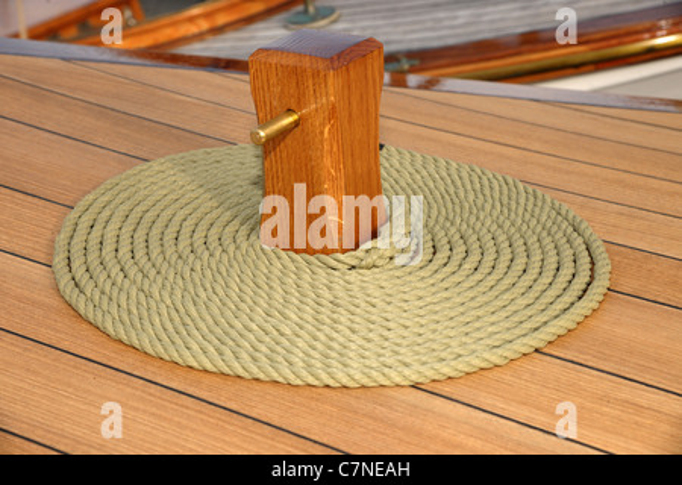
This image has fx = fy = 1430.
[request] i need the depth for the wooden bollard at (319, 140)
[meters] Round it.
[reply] The wooden bollard at (319, 140) sits about 1.38 m away.
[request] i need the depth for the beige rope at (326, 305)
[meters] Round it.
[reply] The beige rope at (326, 305) sits about 1.39 m away.
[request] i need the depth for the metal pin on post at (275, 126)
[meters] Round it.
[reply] The metal pin on post at (275, 126) sits about 1.34 m away.
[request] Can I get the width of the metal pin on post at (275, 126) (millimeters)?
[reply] Looks like 16 mm.
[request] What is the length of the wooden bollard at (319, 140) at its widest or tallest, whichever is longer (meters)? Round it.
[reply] My estimate is 0.21 m.
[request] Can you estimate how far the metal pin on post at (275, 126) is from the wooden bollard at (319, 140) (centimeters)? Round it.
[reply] Roughly 5 cm.
